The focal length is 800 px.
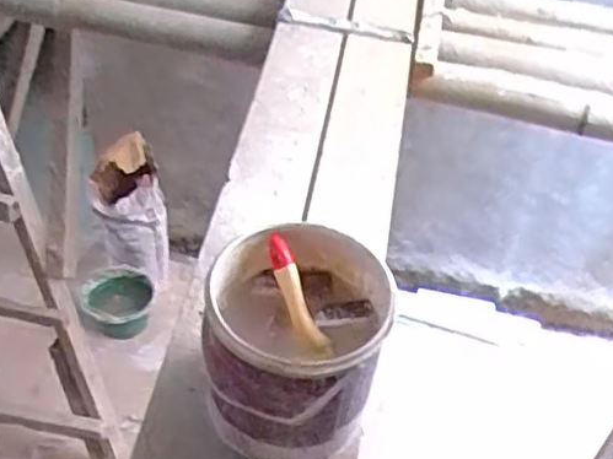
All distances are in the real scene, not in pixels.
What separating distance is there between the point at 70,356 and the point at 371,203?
1.265 meters

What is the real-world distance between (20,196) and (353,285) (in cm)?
128.7

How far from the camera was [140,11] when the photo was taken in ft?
6.143

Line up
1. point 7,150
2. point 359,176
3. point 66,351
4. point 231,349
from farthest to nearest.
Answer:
1. point 66,351
2. point 7,150
3. point 359,176
4. point 231,349

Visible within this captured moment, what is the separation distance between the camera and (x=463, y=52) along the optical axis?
67.31 inches

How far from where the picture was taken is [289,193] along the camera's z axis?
123.2 cm

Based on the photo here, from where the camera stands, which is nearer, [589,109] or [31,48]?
[589,109]

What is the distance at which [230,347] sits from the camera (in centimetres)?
74.2

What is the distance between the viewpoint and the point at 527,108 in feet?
5.225

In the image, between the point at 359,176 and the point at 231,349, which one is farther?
the point at 359,176

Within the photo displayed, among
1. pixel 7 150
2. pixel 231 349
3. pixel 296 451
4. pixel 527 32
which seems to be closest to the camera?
pixel 231 349

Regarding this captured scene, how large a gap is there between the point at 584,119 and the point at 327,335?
902 mm

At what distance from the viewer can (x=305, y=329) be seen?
0.841 meters

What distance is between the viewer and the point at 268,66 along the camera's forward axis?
1.516 metres

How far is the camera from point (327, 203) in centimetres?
120.8

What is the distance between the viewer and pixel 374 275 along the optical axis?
0.849m

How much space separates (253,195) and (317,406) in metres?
0.490

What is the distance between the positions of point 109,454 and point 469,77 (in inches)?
66.66

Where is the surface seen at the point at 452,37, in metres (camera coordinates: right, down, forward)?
(0.306, -0.402, 1.687)

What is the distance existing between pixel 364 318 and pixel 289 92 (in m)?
0.611

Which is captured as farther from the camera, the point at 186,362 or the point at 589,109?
the point at 589,109

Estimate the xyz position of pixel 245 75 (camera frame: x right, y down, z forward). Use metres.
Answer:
(-0.204, -0.511, 2.677)

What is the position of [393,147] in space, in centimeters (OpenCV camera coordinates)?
(13.9, -13.0, 128.0)
